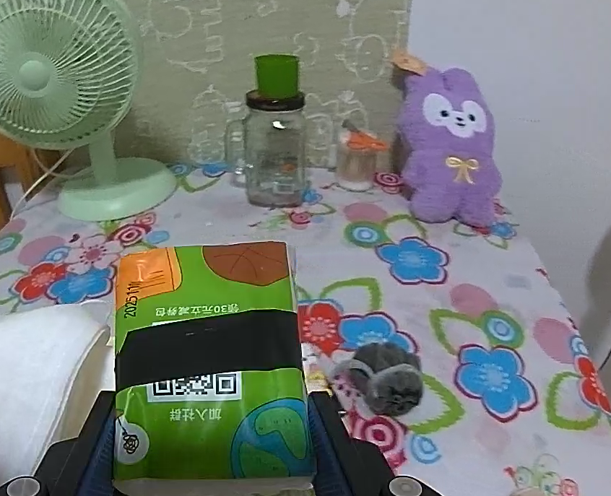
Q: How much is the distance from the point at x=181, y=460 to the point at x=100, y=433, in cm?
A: ~2.0 cm
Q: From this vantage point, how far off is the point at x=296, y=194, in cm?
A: The depth is 56.1 cm.
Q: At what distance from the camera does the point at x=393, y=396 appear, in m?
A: Close to 0.294 m.
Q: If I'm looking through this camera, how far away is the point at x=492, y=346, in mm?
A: I'd estimate 379 mm.
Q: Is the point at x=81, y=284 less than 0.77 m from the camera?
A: yes
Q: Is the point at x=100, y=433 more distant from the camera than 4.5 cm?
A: yes
